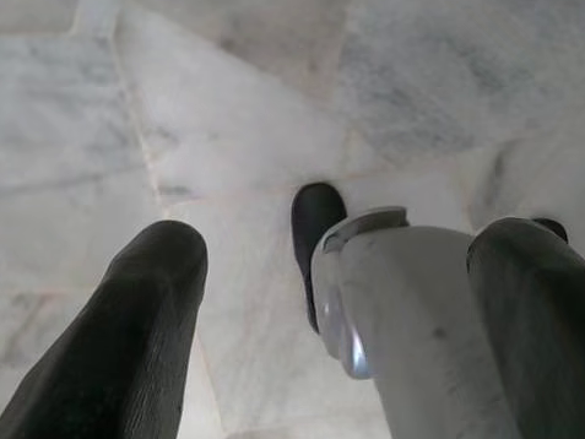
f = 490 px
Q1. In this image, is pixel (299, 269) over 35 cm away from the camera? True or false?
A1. True.

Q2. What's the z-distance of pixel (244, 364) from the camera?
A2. Maybe 64 cm.

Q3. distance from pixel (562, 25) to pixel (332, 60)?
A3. I get 29 cm.

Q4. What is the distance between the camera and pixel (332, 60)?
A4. The camera is 60 cm from pixel (332, 60).

